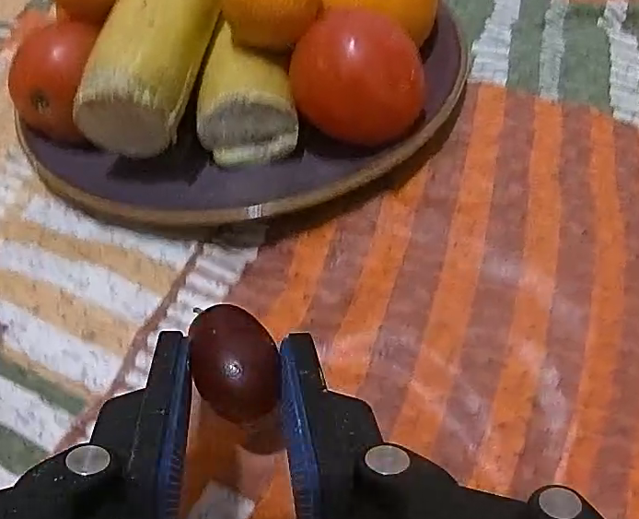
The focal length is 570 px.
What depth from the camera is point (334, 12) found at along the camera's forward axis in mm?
177

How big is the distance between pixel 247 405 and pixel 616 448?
0.340 ft

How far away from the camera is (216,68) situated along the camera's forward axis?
185 millimetres

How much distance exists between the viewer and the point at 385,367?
0.155 meters

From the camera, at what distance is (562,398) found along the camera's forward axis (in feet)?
0.477

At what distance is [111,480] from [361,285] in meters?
0.108

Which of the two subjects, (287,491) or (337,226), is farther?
(337,226)

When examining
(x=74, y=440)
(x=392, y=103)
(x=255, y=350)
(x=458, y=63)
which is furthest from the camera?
(x=458, y=63)

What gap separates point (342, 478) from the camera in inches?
3.15

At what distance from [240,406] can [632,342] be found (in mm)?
116

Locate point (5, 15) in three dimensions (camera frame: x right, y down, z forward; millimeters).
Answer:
(-190, -150, 287)

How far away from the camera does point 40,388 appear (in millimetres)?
150

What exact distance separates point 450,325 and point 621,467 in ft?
0.219

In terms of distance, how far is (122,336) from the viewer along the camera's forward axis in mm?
161

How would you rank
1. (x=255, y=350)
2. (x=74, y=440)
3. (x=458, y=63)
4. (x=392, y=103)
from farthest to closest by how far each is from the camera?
(x=458, y=63) > (x=392, y=103) > (x=74, y=440) > (x=255, y=350)

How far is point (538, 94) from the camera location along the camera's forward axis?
8.34 inches

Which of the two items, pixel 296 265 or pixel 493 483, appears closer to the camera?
pixel 493 483

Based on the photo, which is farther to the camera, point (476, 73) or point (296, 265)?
point (476, 73)

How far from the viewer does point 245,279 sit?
0.579ft

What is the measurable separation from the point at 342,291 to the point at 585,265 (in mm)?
78

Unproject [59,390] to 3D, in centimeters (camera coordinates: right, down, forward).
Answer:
(-7.4, 3.9, 15.0)

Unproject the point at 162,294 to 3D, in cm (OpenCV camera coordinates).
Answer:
(-4.8, 1.1, 17.1)

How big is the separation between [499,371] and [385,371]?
32mm
